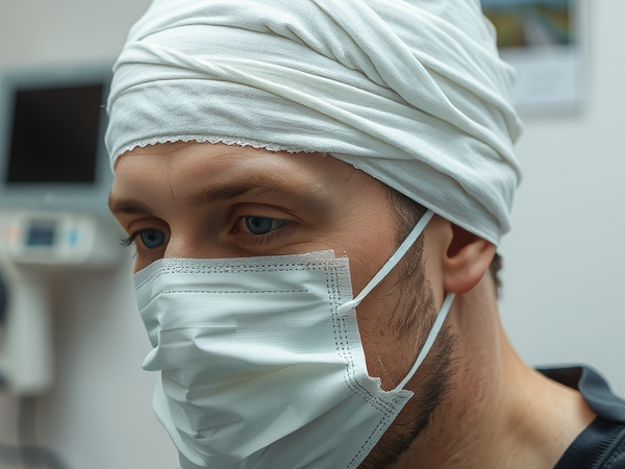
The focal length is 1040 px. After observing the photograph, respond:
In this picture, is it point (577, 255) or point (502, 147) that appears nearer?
point (502, 147)

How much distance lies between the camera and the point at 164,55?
106 cm

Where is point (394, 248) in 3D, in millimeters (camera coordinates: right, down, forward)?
(84, 14, 1081)

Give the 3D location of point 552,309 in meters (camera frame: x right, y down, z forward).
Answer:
(0.45, 0.14, 1.99)

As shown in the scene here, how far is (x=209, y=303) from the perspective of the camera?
3.52ft

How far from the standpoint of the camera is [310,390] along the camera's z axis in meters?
1.06

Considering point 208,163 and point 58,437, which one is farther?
point 58,437

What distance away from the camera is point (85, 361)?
251 cm

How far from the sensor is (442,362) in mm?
1104

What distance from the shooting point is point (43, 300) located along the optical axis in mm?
2458

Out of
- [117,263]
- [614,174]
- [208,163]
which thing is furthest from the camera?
[117,263]

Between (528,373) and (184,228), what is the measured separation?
431mm

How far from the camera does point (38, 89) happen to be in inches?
94.2

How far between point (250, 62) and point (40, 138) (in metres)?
1.46

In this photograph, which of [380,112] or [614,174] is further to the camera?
[614,174]

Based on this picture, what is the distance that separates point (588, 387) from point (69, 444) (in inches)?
66.5

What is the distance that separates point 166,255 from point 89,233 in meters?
1.24

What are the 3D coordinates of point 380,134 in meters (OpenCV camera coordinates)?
(0.07, -0.10, 1.04)

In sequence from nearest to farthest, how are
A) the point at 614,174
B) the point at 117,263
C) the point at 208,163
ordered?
the point at 208,163 < the point at 614,174 < the point at 117,263

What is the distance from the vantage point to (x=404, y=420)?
3.60 feet

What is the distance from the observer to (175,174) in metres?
1.05

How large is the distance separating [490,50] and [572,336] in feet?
3.13

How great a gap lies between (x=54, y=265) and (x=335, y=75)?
145 centimetres
